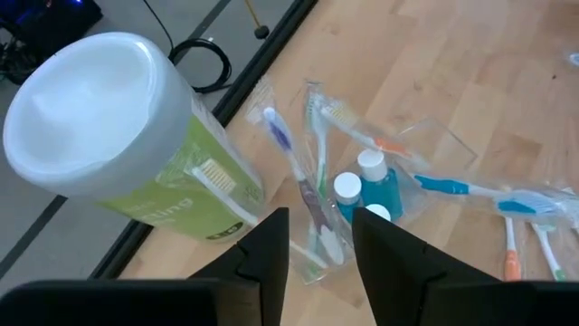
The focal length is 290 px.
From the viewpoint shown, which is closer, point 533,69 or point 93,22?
point 533,69

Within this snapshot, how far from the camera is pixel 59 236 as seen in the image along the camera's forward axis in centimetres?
135.0

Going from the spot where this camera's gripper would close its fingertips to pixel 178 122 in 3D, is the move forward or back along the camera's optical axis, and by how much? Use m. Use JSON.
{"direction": "forward", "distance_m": 0.061}

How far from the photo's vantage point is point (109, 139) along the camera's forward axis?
14.9 cm

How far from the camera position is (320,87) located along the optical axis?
0.394 meters

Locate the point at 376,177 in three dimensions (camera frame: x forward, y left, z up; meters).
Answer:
(0.251, -0.073, -0.010)

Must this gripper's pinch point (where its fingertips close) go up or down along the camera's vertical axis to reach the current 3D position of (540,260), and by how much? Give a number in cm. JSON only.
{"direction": "down", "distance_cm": 7.0}

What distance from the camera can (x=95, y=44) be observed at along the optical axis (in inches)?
7.00

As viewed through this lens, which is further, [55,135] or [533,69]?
[533,69]

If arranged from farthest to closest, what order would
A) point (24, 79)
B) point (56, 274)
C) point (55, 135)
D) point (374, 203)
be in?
point (24, 79) > point (56, 274) > point (374, 203) > point (55, 135)

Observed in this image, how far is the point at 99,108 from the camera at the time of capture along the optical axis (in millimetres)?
158

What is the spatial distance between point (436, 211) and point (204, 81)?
143.6cm

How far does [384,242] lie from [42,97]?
0.670 ft

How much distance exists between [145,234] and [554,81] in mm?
517

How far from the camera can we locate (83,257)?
1.282 m

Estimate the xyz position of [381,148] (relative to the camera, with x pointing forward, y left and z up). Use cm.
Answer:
(25.1, -7.6, 1.5)

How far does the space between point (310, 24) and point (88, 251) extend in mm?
1393

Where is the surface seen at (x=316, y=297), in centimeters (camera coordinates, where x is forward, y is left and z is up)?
(29.6, -2.5, -13.3)

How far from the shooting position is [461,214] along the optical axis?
0.301 metres

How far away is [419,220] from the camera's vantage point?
30.7cm

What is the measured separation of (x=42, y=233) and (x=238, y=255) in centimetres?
178.2

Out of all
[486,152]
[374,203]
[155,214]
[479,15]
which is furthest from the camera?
[479,15]

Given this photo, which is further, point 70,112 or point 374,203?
point 374,203

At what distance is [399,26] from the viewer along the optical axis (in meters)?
0.409

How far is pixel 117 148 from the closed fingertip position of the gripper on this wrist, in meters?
0.110

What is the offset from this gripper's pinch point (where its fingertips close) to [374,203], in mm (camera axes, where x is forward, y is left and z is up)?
(152, -64, -14)

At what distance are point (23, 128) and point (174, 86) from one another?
0.286 ft
